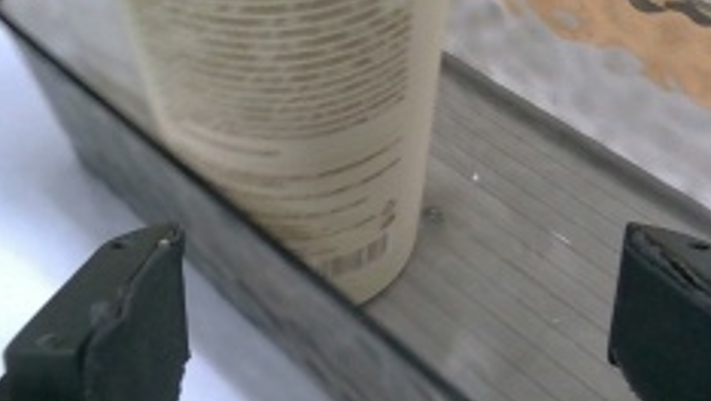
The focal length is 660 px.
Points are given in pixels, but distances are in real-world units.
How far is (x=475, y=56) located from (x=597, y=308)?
0.400 feet

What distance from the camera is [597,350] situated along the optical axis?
21.7 centimetres

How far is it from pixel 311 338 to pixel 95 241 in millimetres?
109

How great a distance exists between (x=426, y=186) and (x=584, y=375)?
89 mm

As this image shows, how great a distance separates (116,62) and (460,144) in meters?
0.142

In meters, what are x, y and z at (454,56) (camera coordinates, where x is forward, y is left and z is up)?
(0.298, -0.044, 0.064)

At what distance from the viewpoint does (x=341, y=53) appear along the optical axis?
13.0 cm

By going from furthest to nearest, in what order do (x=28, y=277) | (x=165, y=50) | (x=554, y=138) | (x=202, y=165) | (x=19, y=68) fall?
(x=19, y=68) → (x=554, y=138) → (x=28, y=277) → (x=202, y=165) → (x=165, y=50)

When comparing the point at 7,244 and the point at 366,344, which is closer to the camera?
the point at 366,344

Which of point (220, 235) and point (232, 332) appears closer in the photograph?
point (220, 235)

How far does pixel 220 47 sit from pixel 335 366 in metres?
0.091

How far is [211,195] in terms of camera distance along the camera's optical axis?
6.34 inches

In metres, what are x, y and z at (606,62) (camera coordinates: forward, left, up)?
(0.244, -0.091, 0.050)

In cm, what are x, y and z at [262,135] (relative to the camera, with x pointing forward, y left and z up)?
(14.5, 2.0, 1.4)

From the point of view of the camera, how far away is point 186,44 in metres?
0.128

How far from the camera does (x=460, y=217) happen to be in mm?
249

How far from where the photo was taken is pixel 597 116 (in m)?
0.263

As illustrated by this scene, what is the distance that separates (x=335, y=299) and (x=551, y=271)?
118 mm

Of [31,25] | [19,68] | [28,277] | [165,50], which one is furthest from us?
[19,68]

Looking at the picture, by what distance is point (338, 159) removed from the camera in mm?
154

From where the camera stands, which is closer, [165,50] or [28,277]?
[165,50]

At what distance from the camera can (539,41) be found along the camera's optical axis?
0.260m

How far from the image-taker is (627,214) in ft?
0.816
